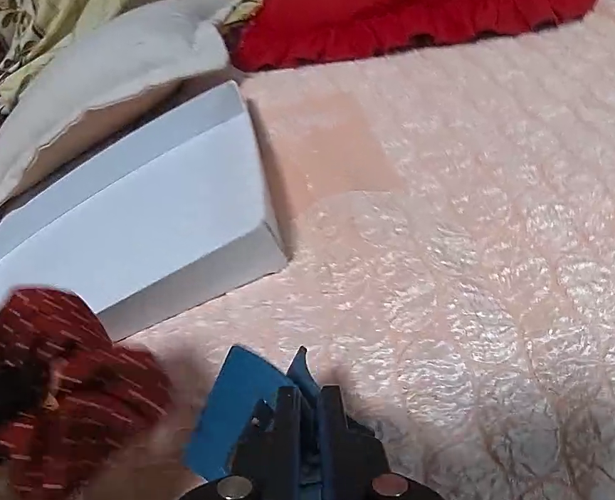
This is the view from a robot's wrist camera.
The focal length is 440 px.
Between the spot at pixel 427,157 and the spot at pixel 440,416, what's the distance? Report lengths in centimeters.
The 3D distance between the spot at pixel 427,157 and the spot at pixel 440,416 comes to 16.0 centimetres.

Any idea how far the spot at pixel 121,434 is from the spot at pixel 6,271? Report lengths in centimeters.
From the spot at pixel 121,434 to the spot at pixel 6,271 it is 35.4 centimetres.

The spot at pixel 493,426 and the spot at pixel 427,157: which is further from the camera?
Of the two, the spot at pixel 493,426 and the spot at pixel 427,157, the farther is the spot at pixel 427,157.

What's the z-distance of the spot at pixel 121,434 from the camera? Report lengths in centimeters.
The camera is separated from the spot at pixel 121,434 by 14.0 centimetres.

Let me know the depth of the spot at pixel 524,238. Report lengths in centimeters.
The spot at pixel 524,238 appears at a camera distance of 19.5 centimetres.

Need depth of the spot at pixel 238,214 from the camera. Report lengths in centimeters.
Seen from the camera, the spot at pixel 238,214 lies at a depth of 28.6 centimetres.

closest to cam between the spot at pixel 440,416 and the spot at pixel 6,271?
Between the spot at pixel 6,271 and the spot at pixel 440,416, the nearer to the camera turns out to be the spot at pixel 440,416.

